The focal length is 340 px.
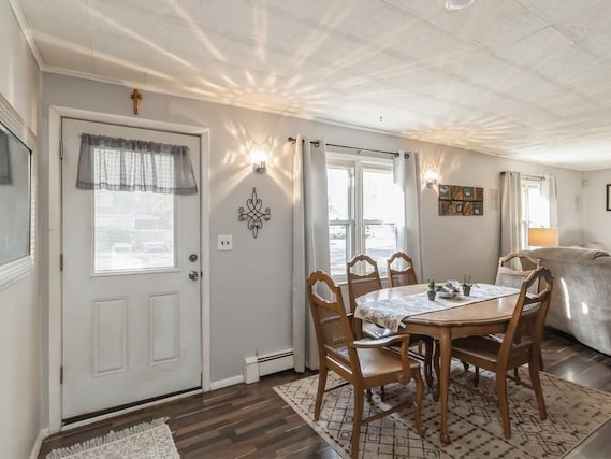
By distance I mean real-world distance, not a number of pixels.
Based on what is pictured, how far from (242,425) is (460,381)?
5.99 feet

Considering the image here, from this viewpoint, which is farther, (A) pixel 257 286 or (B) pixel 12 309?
(A) pixel 257 286

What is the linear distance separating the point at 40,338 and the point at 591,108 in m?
4.78

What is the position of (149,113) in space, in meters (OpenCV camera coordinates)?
(-1.17, -0.87, 2.52)

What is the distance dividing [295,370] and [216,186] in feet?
5.83

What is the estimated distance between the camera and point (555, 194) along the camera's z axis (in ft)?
20.2

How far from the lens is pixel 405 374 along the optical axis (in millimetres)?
2043

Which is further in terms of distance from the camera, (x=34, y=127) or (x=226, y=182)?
(x=226, y=182)

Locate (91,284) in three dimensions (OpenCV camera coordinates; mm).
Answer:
(-1512, 387, 2358)

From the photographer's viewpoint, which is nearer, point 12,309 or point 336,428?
point 12,309

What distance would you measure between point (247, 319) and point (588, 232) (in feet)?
23.6

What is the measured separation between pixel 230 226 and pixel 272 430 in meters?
1.54

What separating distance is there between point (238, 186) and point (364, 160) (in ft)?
5.10

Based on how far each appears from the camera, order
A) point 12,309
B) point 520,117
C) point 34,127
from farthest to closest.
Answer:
1. point 520,117
2. point 34,127
3. point 12,309

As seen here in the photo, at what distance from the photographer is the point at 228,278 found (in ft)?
9.41

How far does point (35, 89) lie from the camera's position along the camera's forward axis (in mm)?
2063

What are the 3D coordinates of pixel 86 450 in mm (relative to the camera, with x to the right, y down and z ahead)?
(-1323, 1333, 2010)

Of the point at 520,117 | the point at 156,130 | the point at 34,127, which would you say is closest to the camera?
the point at 34,127

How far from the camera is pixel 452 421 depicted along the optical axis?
2.34 metres

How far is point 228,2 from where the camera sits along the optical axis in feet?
5.26

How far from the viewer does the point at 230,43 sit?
77.2 inches

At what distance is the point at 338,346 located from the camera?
2.31m

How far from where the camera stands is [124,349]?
8.08 feet
